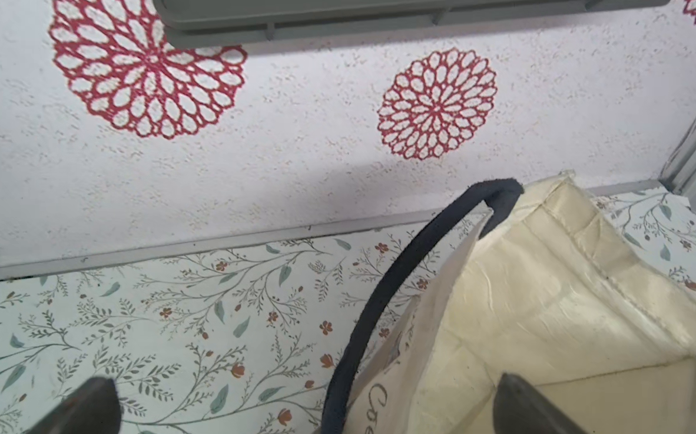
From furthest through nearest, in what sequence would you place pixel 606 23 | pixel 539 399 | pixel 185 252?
pixel 185 252, pixel 606 23, pixel 539 399

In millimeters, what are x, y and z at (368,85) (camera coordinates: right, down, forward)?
(24, -160, 501)

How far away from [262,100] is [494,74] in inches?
12.15

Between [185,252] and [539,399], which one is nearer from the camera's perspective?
[539,399]

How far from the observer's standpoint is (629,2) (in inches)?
15.02

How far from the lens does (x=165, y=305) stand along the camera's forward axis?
20.92 inches

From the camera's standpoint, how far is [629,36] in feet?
1.734

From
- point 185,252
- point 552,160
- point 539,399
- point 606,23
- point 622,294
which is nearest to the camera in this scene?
point 539,399

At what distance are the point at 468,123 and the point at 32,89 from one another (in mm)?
558

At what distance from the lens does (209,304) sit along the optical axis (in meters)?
0.537

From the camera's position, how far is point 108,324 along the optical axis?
0.511 m

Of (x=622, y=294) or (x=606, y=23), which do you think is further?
(x=606, y=23)

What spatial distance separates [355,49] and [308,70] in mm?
63

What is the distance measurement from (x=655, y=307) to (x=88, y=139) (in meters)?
0.594

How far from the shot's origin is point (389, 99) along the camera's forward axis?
0.523 metres

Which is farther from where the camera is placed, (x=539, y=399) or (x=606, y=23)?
(x=606, y=23)

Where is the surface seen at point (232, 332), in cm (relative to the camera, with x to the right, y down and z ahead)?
(-15.1, 13.7, 51.4)

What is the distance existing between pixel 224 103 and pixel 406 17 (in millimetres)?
249

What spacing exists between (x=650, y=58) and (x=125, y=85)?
0.690 metres

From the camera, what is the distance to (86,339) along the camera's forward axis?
1.631ft

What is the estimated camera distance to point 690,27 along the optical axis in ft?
1.774

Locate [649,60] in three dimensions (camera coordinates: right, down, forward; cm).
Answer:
(41.1, -20.4, 56.2)

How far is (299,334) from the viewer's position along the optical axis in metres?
0.517
